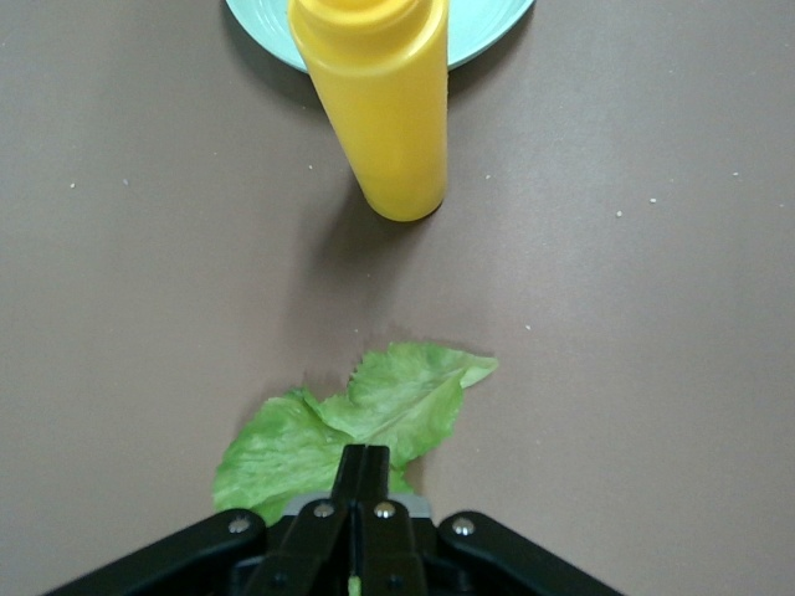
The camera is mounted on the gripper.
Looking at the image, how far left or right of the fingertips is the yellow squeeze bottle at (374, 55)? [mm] 4 right
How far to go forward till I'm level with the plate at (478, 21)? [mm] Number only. 140
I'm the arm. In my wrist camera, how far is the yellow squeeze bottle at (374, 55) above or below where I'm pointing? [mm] 128 up
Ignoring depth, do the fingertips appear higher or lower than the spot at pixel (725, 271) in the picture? lower
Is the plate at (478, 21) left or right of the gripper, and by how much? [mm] 58 right
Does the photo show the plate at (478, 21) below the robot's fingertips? no
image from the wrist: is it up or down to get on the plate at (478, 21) up
